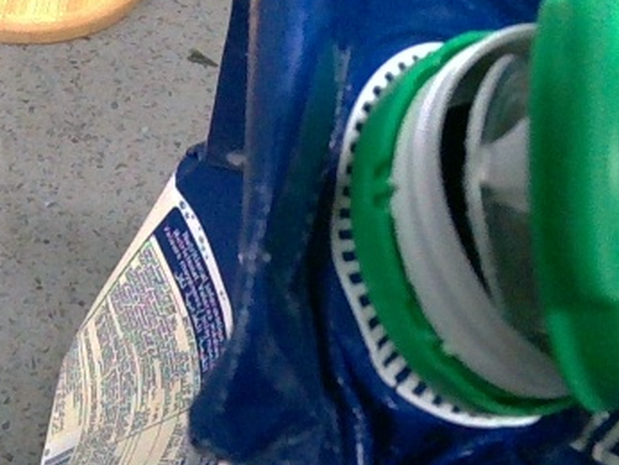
- distance from camera to the spot at (136, 50) (metres): 0.305
- distance from camera to the spot at (355, 376) (metres): 0.065
- less depth (the spot at (380, 208) vs the spot at (93, 453)): spot at (380, 208)
